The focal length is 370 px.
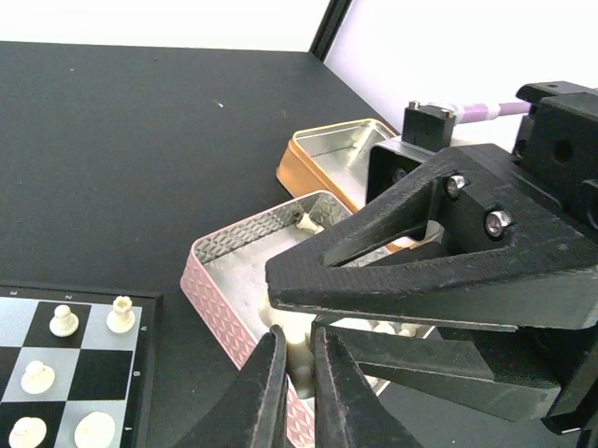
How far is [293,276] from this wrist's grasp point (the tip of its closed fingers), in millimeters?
20

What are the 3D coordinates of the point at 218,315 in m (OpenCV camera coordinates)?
(-0.061, 0.066, 0.272)

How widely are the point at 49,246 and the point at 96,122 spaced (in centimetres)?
16.7

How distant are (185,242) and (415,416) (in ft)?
0.83

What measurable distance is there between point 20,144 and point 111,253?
146 mm

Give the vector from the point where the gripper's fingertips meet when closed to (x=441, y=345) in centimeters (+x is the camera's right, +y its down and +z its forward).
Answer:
(4.1, 0.2, 1.2)

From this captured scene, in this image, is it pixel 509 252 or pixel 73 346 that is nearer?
pixel 509 252

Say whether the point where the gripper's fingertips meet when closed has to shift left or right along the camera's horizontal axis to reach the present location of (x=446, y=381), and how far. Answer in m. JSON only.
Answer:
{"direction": "right", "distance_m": 0.040}

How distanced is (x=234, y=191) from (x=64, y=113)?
19.4 centimetres

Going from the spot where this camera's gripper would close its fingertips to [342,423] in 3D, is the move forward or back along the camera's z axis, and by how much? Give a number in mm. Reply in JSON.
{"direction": "back", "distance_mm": 43}

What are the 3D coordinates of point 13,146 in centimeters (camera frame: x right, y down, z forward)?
(-26.0, -7.3, 32.9)

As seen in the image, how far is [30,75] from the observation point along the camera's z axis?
0.40 meters

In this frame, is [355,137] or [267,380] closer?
[267,380]

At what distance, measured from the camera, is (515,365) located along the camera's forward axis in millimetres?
103

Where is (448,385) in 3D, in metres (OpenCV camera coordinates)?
(0.042, 0.045, 0.104)

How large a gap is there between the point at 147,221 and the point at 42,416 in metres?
0.17

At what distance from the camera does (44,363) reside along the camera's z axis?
0.720ft

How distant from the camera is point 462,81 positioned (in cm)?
61.7

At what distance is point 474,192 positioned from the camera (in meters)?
0.11

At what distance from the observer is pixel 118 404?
22.1 centimetres

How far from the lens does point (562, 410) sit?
10.8 cm

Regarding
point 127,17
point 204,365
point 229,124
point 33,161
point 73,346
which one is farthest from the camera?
point 127,17

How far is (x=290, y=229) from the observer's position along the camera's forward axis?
1.289ft

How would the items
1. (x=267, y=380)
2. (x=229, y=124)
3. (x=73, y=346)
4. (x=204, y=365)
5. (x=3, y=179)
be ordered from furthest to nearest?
(x=229, y=124)
(x=3, y=179)
(x=204, y=365)
(x=73, y=346)
(x=267, y=380)

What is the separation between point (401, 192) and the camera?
0.386 ft

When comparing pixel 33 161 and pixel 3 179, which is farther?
pixel 33 161

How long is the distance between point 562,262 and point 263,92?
55.1 centimetres
